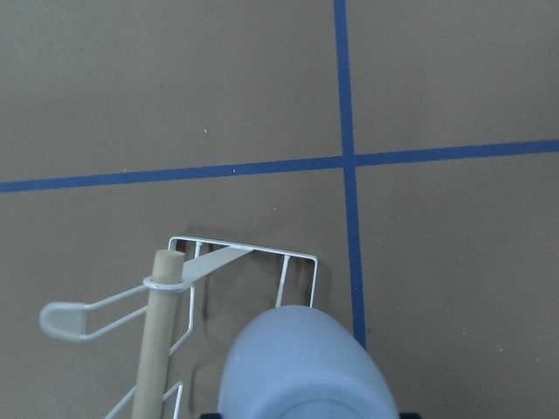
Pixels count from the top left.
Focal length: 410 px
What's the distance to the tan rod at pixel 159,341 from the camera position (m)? That's 0.181 meters.
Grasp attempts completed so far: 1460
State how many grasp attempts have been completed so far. 1460 grasp attempts have been completed so far.
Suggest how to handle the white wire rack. Grip a wire gently, lift slowly.
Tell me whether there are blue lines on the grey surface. Yes, blue lines cross the grey surface.
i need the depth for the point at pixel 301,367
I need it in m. It's 0.151 meters away.
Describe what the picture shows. A white wire rack with a tan rod and a rounded pale blue object in front of it are seen on a grey surface crossed by blue lines.
